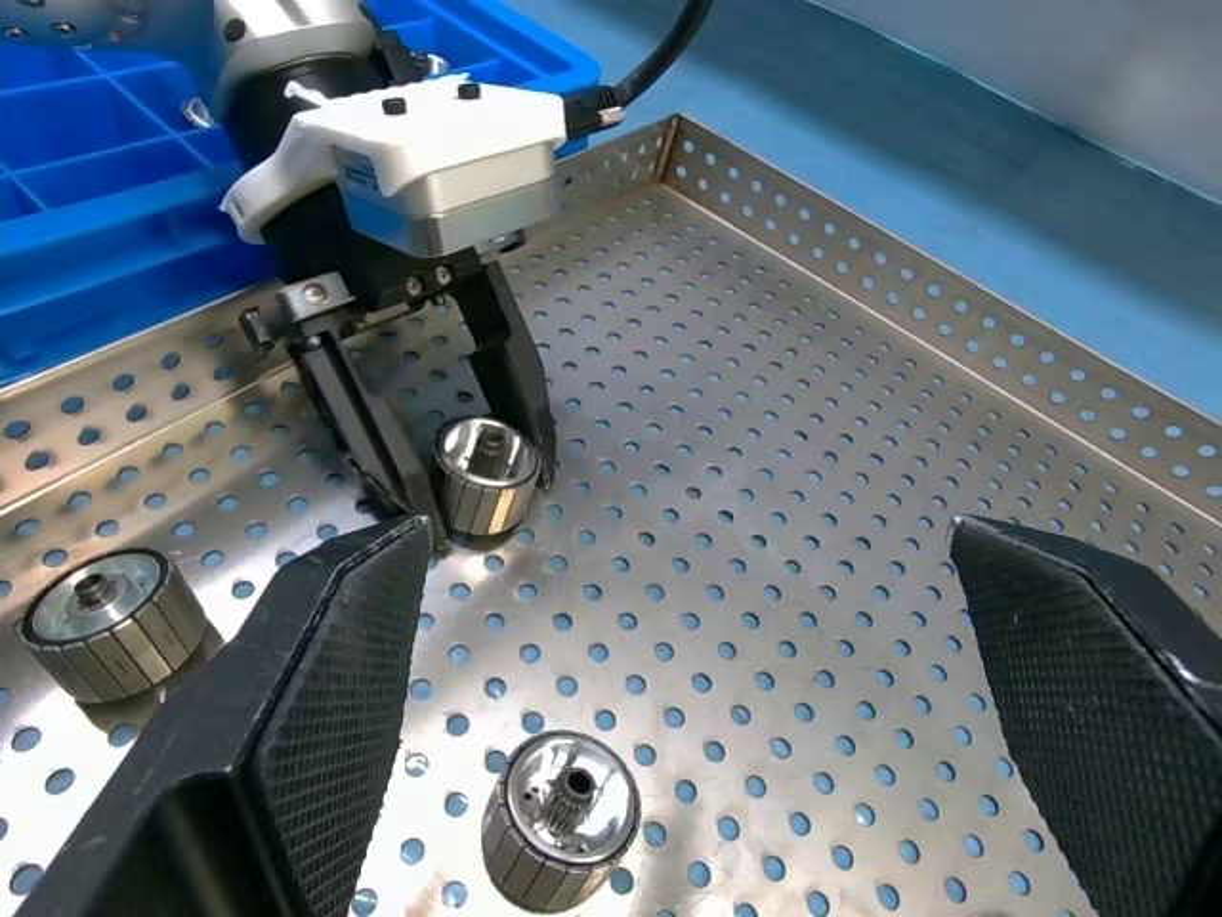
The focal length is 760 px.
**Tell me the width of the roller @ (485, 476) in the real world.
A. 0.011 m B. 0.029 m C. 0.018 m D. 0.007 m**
B.

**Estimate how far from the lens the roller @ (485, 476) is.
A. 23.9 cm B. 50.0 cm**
A.

